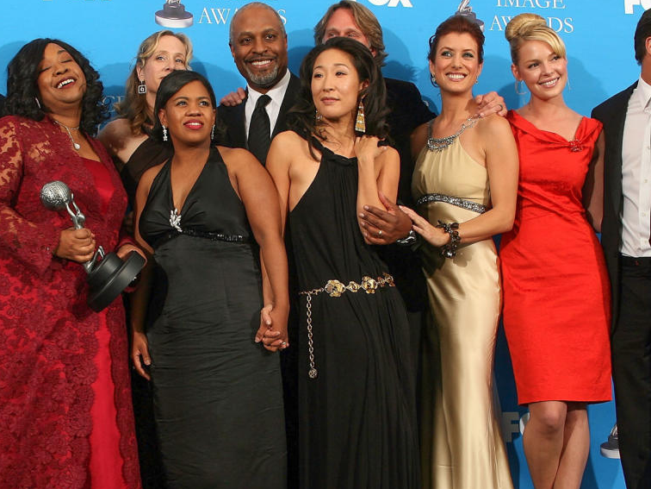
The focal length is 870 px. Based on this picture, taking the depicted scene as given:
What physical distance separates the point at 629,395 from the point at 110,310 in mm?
2230

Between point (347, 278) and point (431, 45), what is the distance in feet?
3.69

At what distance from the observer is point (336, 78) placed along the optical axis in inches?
127

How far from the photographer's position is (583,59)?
185 inches

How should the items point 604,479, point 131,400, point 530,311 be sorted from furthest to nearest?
point 604,479 → point 530,311 → point 131,400

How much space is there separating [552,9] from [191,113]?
2422mm

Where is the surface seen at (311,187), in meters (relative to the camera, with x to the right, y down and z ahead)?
(-0.05, -0.21, 3.17)

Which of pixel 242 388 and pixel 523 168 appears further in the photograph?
pixel 523 168

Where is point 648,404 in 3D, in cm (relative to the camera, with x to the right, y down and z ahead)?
(136, 68, 382)

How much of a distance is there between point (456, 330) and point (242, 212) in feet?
3.27

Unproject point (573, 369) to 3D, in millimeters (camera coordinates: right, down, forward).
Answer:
(983, 498, 3564)

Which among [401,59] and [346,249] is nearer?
[346,249]

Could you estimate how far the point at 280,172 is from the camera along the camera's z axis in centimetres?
320

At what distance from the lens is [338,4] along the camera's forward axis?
13.3 feet

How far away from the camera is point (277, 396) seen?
3129 millimetres

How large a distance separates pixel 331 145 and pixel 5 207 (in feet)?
3.92

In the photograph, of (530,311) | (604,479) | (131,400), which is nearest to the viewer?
(131,400)

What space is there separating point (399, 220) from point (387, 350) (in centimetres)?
47

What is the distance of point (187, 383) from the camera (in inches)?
121

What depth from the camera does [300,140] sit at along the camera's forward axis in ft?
10.7

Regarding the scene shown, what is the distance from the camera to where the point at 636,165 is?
3.82 meters

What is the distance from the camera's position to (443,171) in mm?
3515

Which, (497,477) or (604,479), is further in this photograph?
(604,479)
